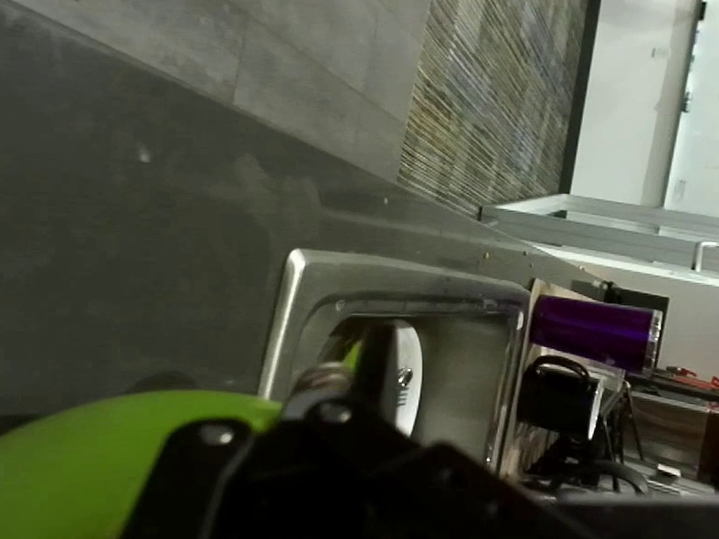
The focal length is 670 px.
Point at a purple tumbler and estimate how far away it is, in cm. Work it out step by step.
Pixel: (608, 332)
Edges: (590, 358), (600, 303)
Span in the image = √((600 - 590)² + (358 - 303)²) = 56 px
Physical span ≈ 7.2 cm
Distance = focal length · physical span / span in the image = 670 · 7.2 / 56 = 86.1 cm
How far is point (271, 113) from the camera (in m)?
1.629
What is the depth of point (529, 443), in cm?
100.8
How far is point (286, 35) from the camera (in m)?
1.627
